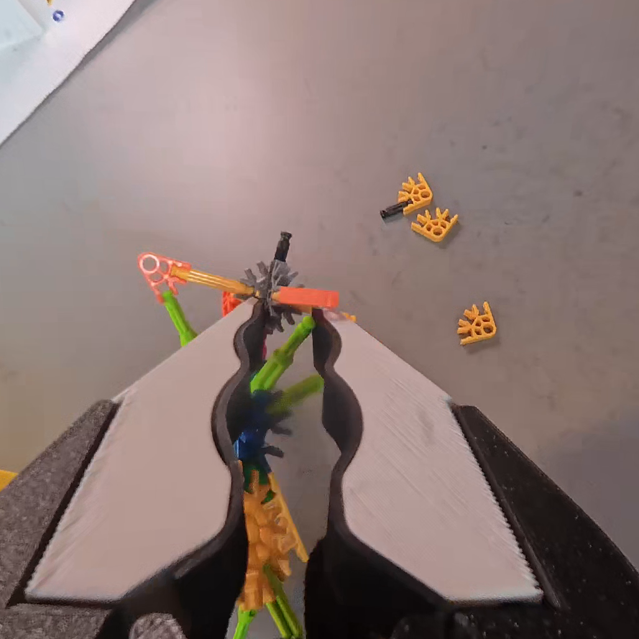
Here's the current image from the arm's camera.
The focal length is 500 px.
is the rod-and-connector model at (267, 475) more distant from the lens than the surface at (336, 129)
Nope
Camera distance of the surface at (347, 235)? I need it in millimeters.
It's 228 mm away.
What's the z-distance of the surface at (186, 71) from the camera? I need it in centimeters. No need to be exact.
Close to 27 cm.
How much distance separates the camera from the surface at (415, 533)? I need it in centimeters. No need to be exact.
Approximately 7 cm.
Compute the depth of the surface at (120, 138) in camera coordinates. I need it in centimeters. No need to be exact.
26 cm or so.
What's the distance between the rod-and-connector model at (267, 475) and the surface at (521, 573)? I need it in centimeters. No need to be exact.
Close to 10 cm.
